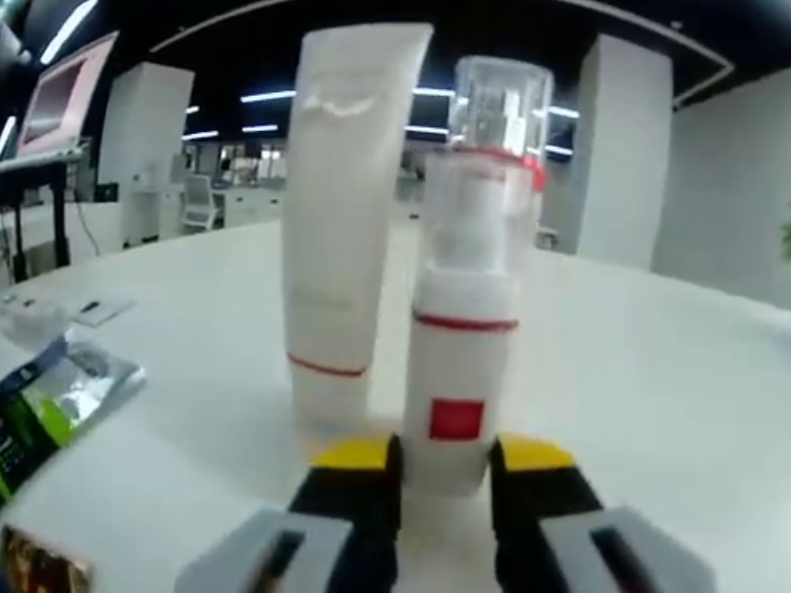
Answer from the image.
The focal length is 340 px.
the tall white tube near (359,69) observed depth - 11.0 cm
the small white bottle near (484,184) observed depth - 8.4 cm
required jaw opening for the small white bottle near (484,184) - 2.7 cm
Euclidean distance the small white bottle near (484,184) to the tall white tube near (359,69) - 8.0 cm
